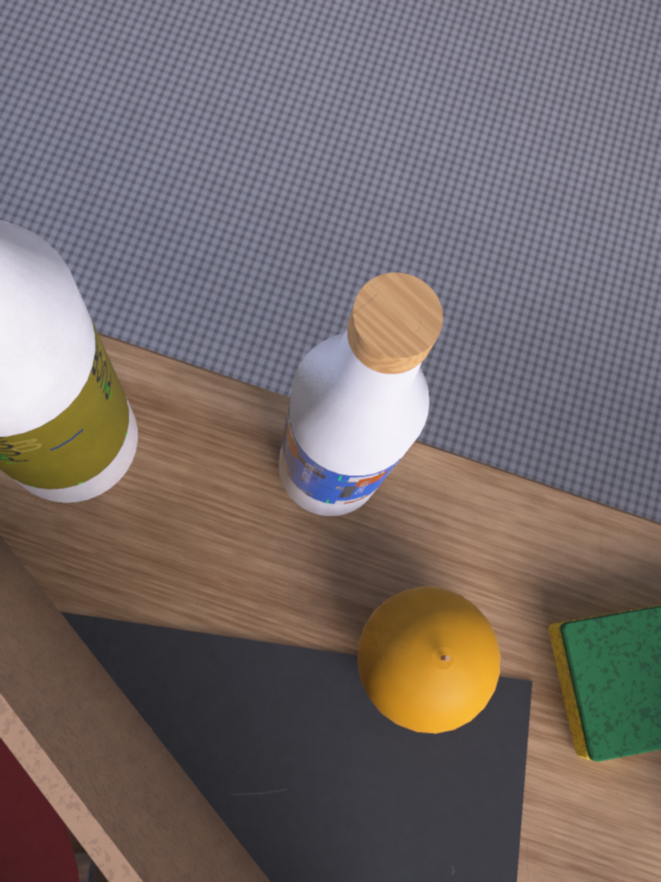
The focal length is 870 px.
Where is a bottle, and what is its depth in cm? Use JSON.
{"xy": [361, 397], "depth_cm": 32.6}
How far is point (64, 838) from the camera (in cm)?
33.0
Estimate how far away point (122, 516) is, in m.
0.489
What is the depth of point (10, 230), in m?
0.301
